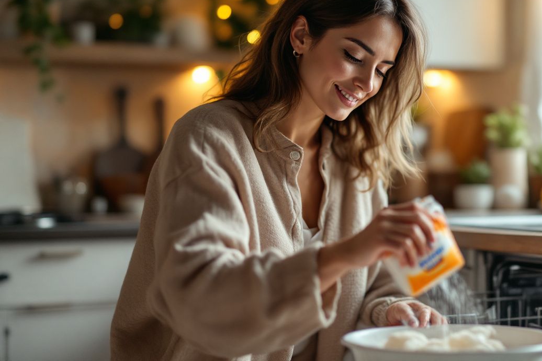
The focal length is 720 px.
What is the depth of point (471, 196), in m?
2.82
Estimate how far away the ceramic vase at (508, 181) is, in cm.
285.7
